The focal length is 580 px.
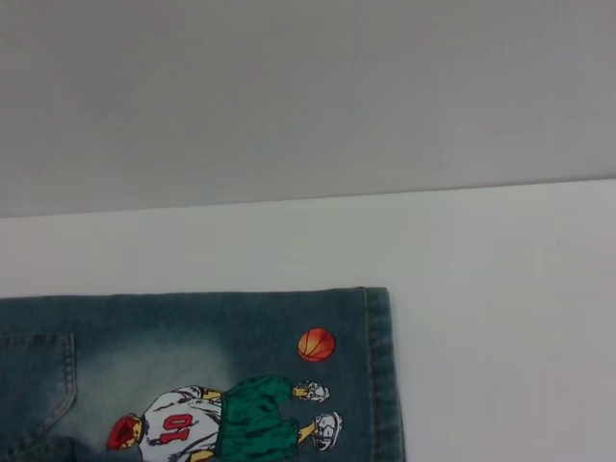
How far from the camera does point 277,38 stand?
410 mm

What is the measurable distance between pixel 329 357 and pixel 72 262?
29.2 cm

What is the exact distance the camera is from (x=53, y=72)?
46.8cm

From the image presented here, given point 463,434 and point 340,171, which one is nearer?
point 463,434

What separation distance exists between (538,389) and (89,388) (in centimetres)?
30.0

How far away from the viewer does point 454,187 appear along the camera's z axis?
1.635 feet

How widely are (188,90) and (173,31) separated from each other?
0.052 meters

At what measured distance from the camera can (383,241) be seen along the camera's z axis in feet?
1.556

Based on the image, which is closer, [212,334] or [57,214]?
[212,334]

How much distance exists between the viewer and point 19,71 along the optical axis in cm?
47.2

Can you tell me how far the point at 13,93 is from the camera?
0.490 meters

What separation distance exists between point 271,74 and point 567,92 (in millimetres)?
211

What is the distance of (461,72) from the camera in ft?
1.344

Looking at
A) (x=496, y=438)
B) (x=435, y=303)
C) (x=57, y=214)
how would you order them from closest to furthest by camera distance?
(x=496, y=438) < (x=435, y=303) < (x=57, y=214)

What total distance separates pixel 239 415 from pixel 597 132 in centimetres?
32.5

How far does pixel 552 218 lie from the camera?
44.6 centimetres

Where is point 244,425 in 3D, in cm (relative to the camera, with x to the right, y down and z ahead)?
(-4.4, 12.1, 36.6)

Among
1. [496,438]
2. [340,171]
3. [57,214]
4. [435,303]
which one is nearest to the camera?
[496,438]

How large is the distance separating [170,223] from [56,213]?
0.135 meters

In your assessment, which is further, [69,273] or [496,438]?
[69,273]

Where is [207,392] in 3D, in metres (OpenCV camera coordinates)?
(-0.072, 0.107, 0.390)

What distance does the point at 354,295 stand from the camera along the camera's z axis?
0.413 meters

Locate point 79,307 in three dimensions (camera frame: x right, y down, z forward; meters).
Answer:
(-0.188, 0.060, 0.470)
